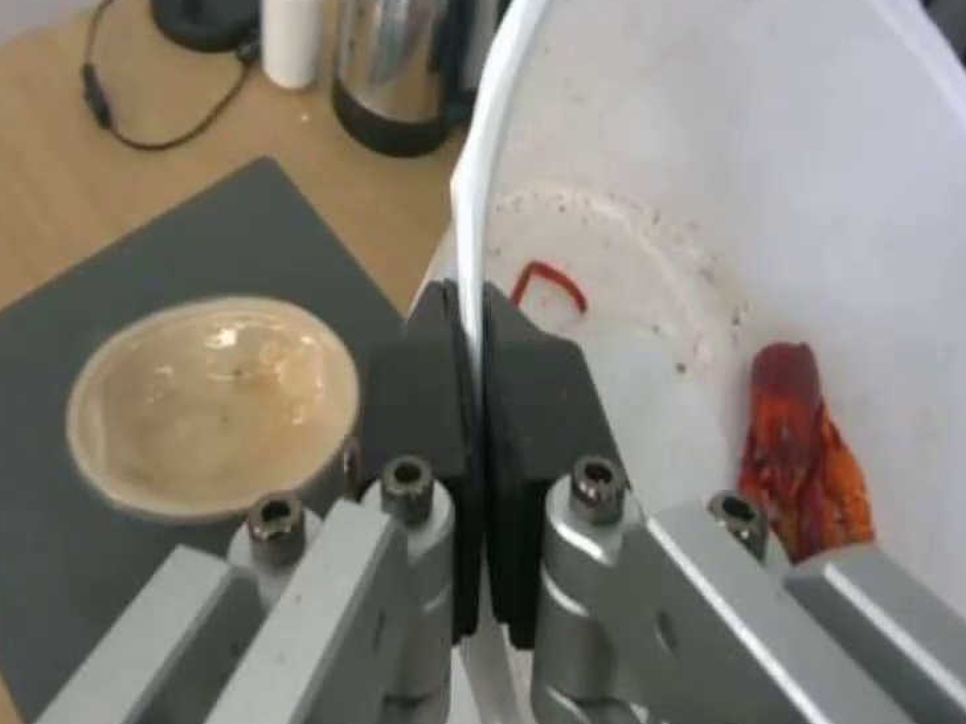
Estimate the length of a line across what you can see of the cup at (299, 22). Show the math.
Physical span ≈ 6.8 cm
Edge pixels: (262, 22), (322, 22)
Apparent span = 322 − 262 = 60 px
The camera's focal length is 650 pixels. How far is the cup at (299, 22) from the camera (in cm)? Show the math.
Depth = focal length × physical span / apparent span = 650 × 6.8 / 60 = 73.7 cm
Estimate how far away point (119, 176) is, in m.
0.668
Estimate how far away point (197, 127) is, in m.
0.720
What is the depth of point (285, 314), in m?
0.541
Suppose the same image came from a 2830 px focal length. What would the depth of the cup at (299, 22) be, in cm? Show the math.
Depth = focal length × physical span / apparent span = 2830 × 6.8 / 60 = 320.7 cm
